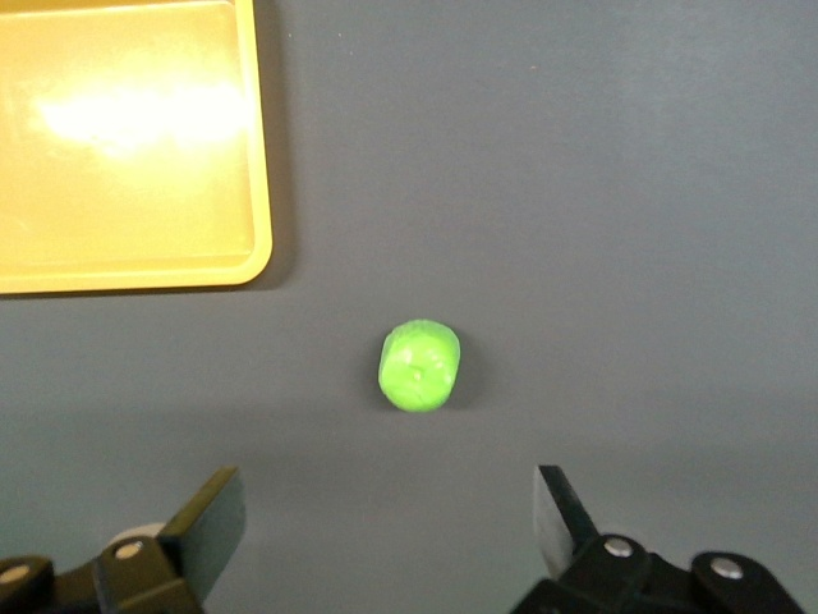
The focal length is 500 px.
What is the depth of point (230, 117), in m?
0.428
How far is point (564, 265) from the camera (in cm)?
43.5
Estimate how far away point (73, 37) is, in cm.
42.5
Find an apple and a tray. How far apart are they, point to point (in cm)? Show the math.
Apple: at (419, 367), depth ≈ 38.3 cm
Tray: at (261, 243), depth ≈ 41.8 cm
Difference across the image ≈ 16.7 cm
Depth difference = 41.8 - 38.3 = 3.5 cm
Distance = √(difference across the image² + depth difference²) = √(16.7² + 3.5²) = 17.1 cm
